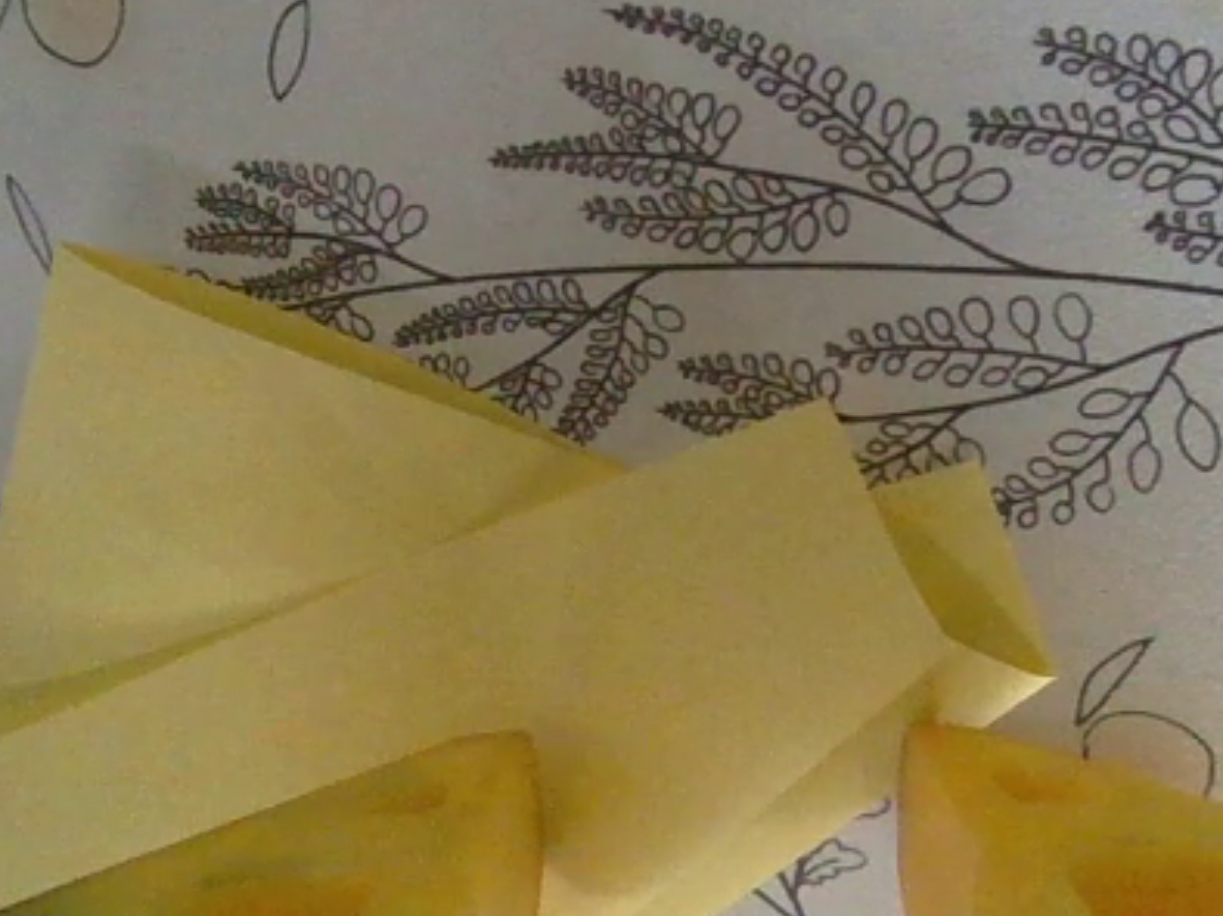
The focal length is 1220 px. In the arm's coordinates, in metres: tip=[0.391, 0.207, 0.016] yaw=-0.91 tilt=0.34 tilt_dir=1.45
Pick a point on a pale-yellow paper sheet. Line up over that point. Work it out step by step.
Pale-yellow paper sheet: at (296, 563)
Going straight down, the gripper lands at: (722, 790)
Offset right in the image ≈ -0.035 m
Offset up in the image ≈ 0.016 m
Image right, in the arm's axes = (cos(yaw), sin(yaw)) = (cos(-0.91), sin(-0.91)) = (0.614, -0.790)
Image up, in the arm's axes = (-sin(yaw), cos(yaw)) = (0.790, 0.614)
Move = offset right × image right + offset up × image up = -0.035 × (0.614, -0.790) + 0.016 × (0.790, 0.614) = (-0.009, 0.037) m
Target = tip + move = (0.391, 0.207) + (-0.009, 0.037) = (0.382, 0.244) m
Length of the move = √((-0.009)² + 0.037²) = 0.038 m
Lined up before moving (within 0.02 m)? 0.038 ≥ 0.02, so no
